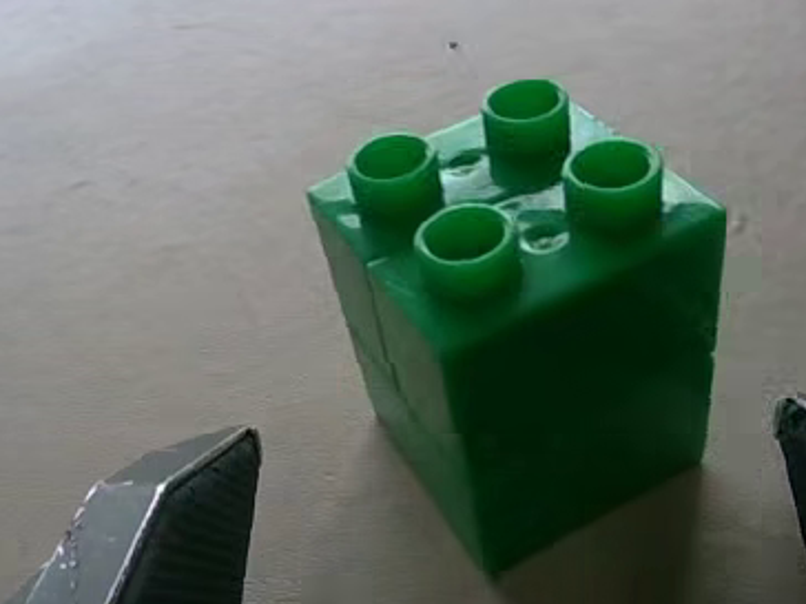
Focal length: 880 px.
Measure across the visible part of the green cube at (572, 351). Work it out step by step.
Physical size ≈ 4.8 cm
Edge pixels: (448, 128), (648, 487)
Apparent size = √((648 − 448)² + (487 − 128)²) = 411 px
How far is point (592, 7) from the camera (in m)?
0.191
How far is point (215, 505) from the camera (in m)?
0.091
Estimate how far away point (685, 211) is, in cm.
8.3
